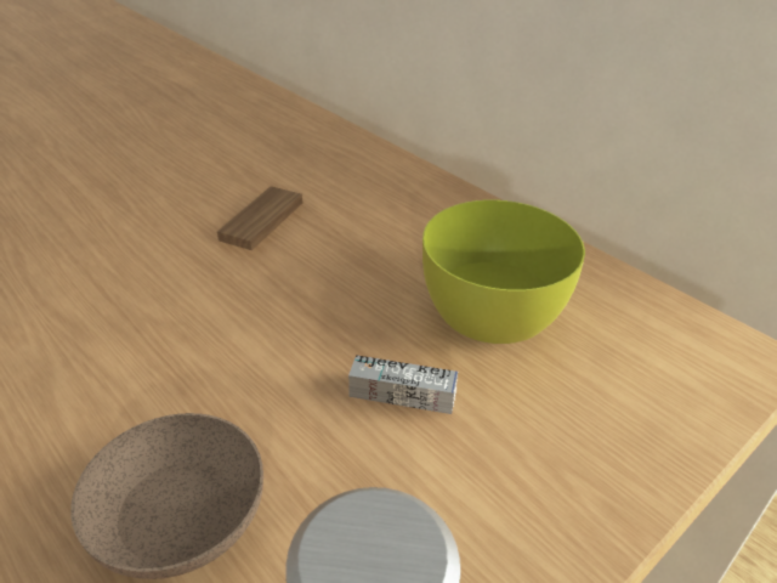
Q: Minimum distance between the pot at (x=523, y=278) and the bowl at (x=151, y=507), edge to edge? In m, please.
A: 0.161m
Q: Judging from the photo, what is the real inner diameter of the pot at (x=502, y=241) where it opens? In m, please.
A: 0.110m
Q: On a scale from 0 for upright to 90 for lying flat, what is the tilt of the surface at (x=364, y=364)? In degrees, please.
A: 90°
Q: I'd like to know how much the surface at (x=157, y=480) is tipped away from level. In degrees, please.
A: 0°
